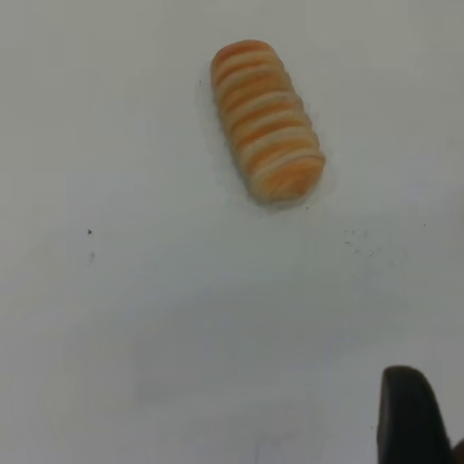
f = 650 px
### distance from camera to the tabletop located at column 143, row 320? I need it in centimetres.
The tabletop located at column 143, row 320 sits about 42.2 centimetres away.

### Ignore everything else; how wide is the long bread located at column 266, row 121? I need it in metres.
roughly 0.058 metres

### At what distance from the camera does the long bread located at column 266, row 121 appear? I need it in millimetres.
The camera is 446 millimetres from the long bread located at column 266, row 121.

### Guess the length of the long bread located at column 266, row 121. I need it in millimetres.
It comes to about 124 millimetres.

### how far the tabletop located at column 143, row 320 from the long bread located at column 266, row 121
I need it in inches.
My estimate is 6.2 inches.

